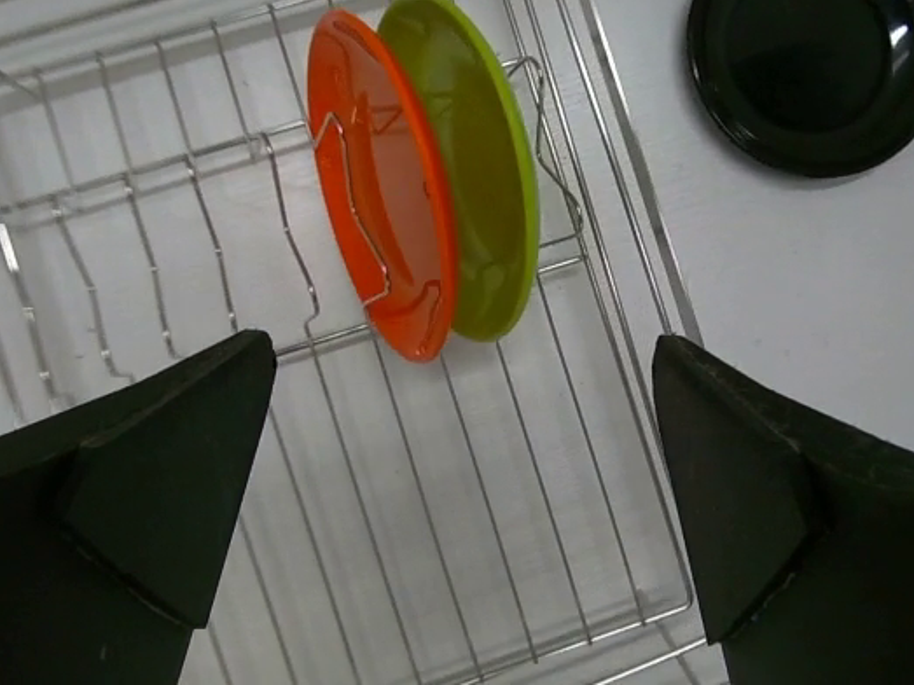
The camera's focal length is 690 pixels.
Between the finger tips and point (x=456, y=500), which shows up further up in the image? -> the finger tips
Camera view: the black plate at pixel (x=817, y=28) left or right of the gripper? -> right
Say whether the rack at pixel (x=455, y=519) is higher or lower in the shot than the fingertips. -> lower
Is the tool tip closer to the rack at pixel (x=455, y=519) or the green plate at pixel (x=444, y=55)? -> the green plate
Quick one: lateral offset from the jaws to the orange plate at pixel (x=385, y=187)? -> 36 millimetres left
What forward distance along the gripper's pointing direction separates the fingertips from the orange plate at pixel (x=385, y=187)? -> 123 millimetres
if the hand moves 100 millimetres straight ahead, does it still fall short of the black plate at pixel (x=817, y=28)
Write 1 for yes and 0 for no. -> 1
